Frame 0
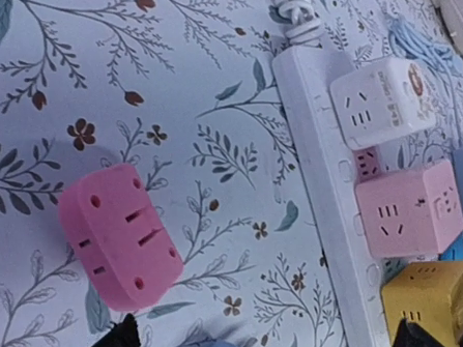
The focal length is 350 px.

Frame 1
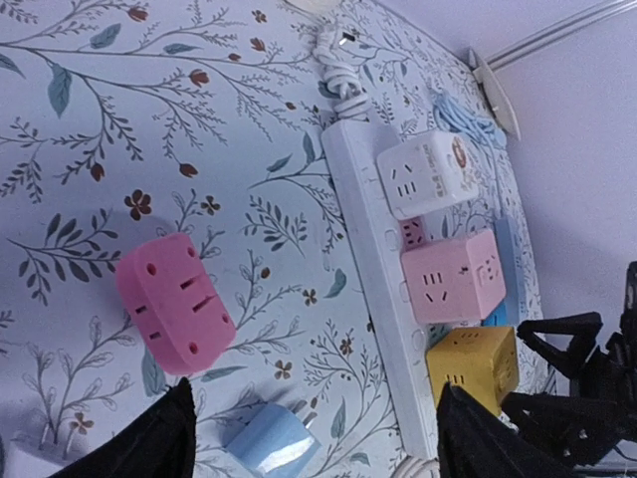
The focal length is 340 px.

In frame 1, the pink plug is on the left.
